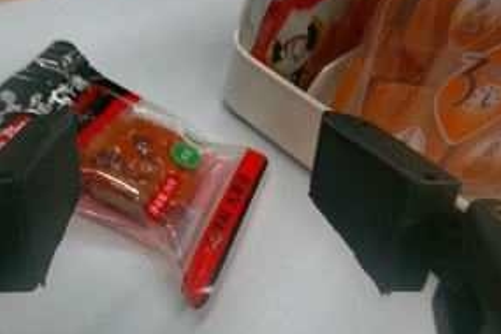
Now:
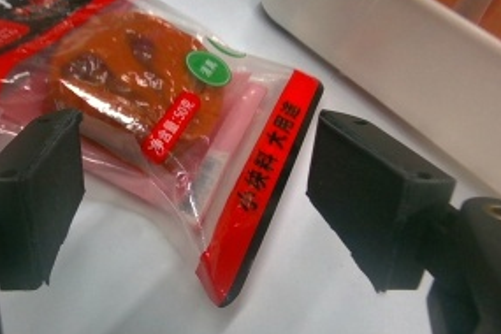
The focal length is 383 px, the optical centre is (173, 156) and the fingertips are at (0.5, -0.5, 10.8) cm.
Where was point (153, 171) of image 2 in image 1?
[152, 226]
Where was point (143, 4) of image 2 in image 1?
[141, 108]
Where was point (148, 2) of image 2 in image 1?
[144, 105]
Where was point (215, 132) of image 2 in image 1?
[191, 198]
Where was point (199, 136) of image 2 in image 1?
[180, 202]
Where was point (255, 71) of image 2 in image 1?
[220, 151]
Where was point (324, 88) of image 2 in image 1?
[268, 161]
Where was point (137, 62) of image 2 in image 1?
[139, 154]
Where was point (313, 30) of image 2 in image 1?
[260, 119]
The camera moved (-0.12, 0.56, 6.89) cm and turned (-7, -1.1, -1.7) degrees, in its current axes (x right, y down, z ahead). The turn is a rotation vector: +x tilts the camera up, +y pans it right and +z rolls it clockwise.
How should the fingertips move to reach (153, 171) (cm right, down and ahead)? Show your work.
In image 1: (152, 226)
Lens distortion: small
With the camera's turn undone = (152, 226) rotated by (7, 1.1, 1.7) degrees = (158, 178)
Disparity in y = 178 - 171 = 7 px, too small to triangulate
Estimated depth ≈ 11.1 cm
Right of the camera = (x - centre x) · depth / focal length = (153 - 173) · 11.1 / 383 = -0.6 cm
Down from the camera = (y - centre y) · depth / focal length = (171 - 156) · 11.1 / 383 = 0.4 cm
From the fingertips = (right, down, depth) - fingertips = (-0.6, 0.4, 11.1) - (0.5, -0.5, 10.8) = (-1.1, 0.9, 0.3) cm
Between the fingers? yes
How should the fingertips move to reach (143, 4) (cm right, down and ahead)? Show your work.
In image 1: (141, 108)
Lens distortion: small
With the camera's turn undone = (141, 108) rotated by (7, 1.1, 1.7) degrees = (150, 59)
Disparity in y = 59 - 4 = 55 px
Pixels from centre = 59 - 156 = -97 px
Depth = (focal length · move down - pixels from centre · move ahead) / disparity = (383 · 0.56 - (-97) · 6.89) / 55 = (214.48 - (-668.33)) / 55 = 882.81 / 55 = 16.1 cm
Right of the camera = (x - centre x) · depth / focal length = (143 - 173) · 16.1 / 383 = -1.3 cm
Down from the camera = (y - centre y) · depth / focal length = (4 - 156) · 16.1 / 383 = -6.4 cm
From the fingertips = (right, down, depth) - fingertips = (-1.3, -6.4, 16.1) - (0.5, -0.5, 10.8) = (-1.8, -5.9, 5.3) cm
Between the fingers? no
